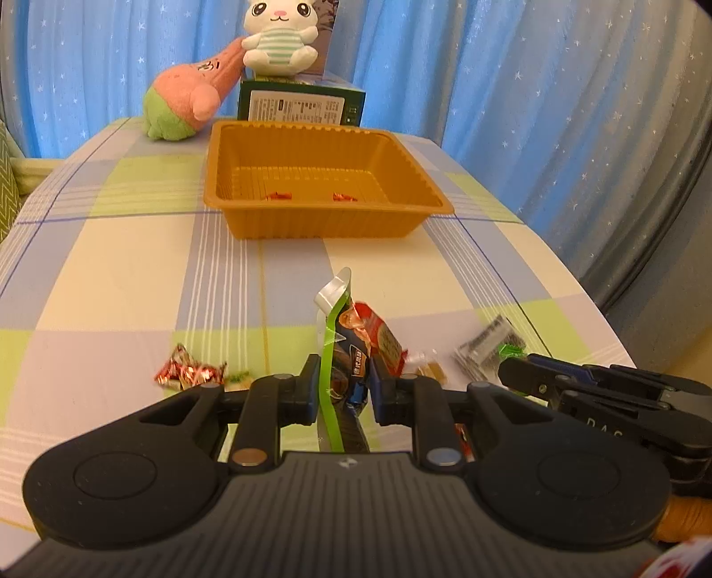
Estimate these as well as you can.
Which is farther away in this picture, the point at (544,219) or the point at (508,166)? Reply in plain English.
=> The farther one is the point at (544,219).
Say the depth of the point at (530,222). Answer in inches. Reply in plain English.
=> About 40.7 in.
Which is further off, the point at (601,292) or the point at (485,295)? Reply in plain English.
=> The point at (601,292) lies farther out.
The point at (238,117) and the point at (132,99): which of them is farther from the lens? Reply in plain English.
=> The point at (132,99), I'd say.
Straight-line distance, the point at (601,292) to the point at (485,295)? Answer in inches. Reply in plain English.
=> They're about 45.8 in apart.
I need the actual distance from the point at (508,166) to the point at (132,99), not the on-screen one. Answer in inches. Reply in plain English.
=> Close to 44.4 in.
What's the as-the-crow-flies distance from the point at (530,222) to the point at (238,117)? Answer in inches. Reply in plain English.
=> The distance is about 39.5 in.
